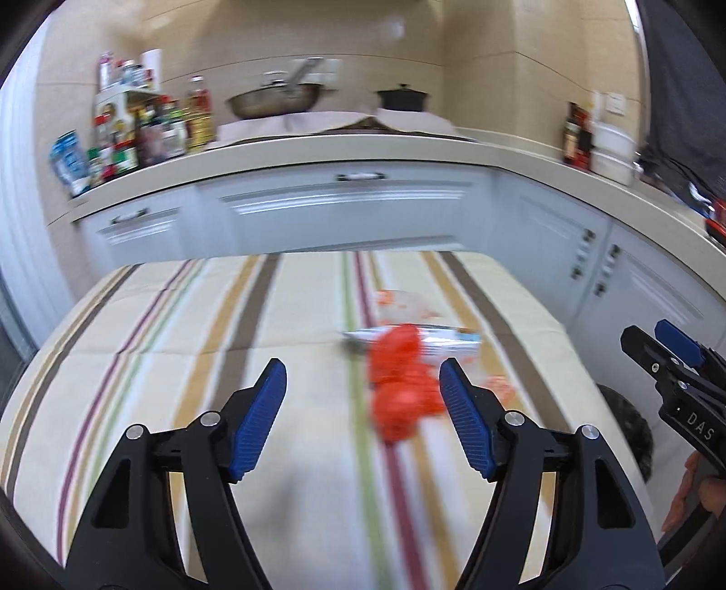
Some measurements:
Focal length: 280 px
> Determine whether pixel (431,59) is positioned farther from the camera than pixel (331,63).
Yep
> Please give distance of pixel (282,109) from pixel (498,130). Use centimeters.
71.0 centimetres
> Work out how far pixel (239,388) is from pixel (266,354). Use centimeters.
4.7 centimetres
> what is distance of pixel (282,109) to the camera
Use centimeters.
64.3 centimetres
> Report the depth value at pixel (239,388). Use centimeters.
22.3 centimetres
